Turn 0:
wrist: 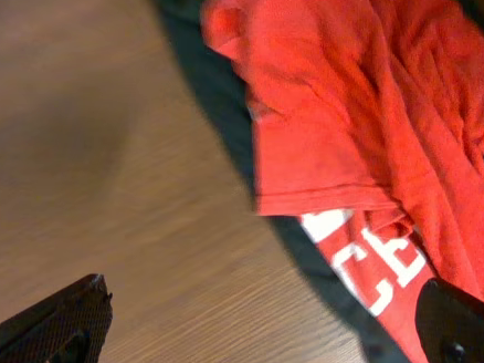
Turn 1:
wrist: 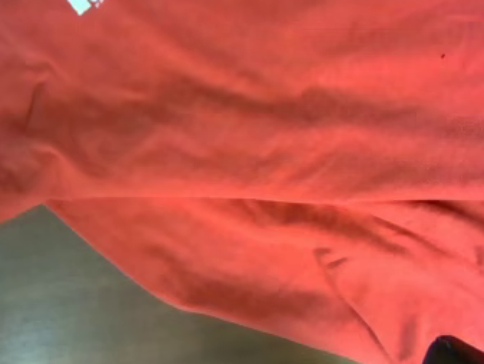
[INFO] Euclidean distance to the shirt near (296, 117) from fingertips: 25.1cm.
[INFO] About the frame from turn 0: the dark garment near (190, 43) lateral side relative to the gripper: Left.
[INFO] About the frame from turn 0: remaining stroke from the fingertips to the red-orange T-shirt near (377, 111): 21.2cm.
